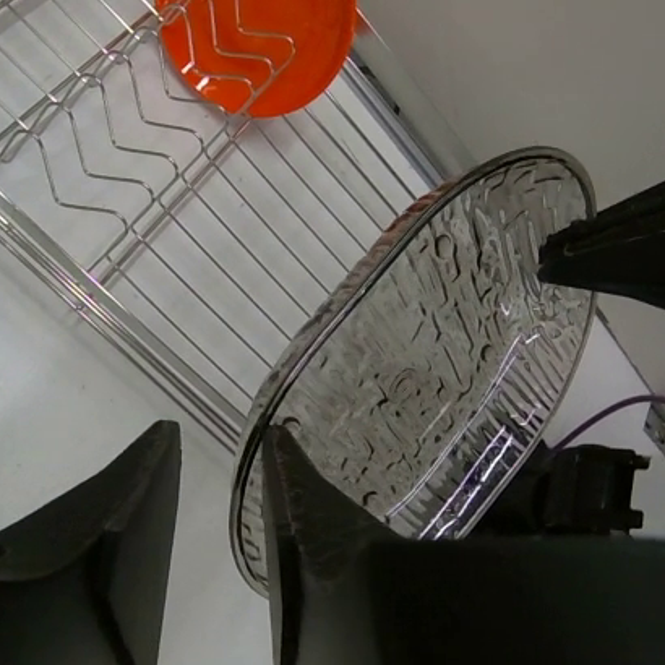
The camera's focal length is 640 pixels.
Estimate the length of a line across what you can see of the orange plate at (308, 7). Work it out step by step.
Actual span ≈ 14.4 cm
Edges: (164, 43), (351, 43)
Span in the image = 351 - 164 = 187 px
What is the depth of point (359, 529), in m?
0.084
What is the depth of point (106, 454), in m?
0.431
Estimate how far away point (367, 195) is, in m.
0.598
